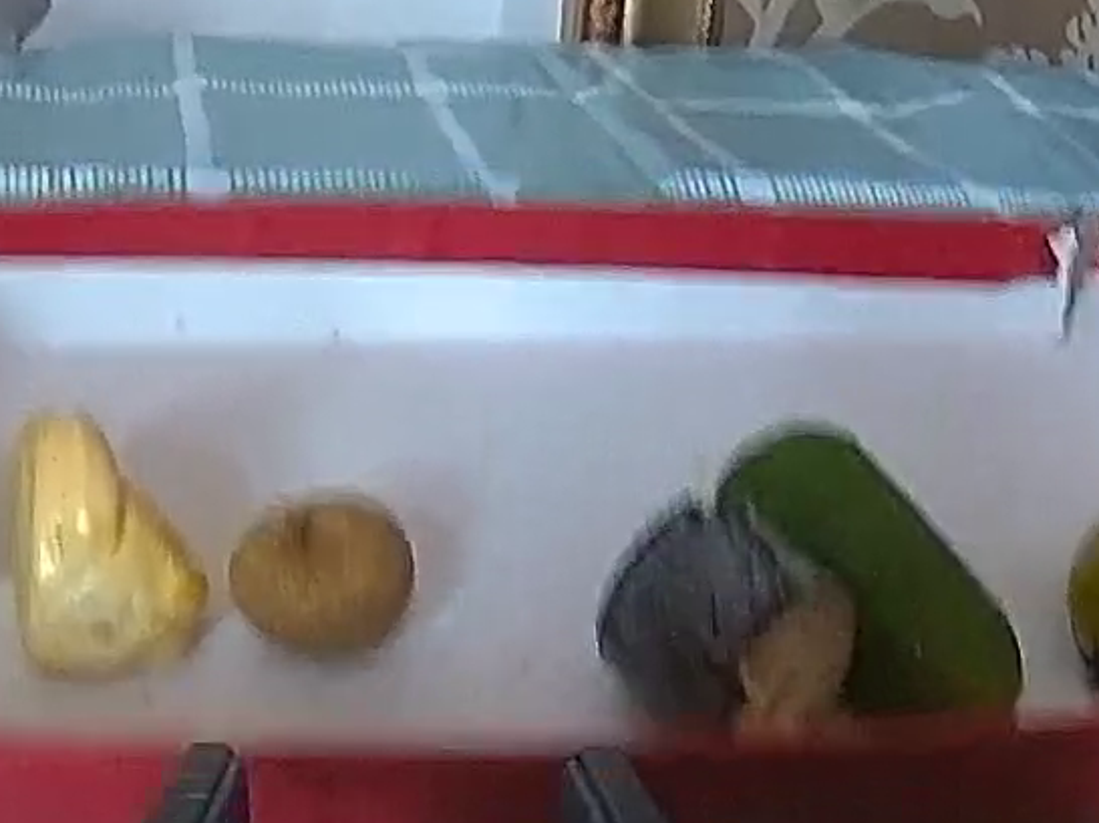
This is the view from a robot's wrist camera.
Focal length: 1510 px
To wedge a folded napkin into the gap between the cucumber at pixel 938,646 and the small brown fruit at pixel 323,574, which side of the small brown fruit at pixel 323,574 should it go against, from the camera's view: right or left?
right
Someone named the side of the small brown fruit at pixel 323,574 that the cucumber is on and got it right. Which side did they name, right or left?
right
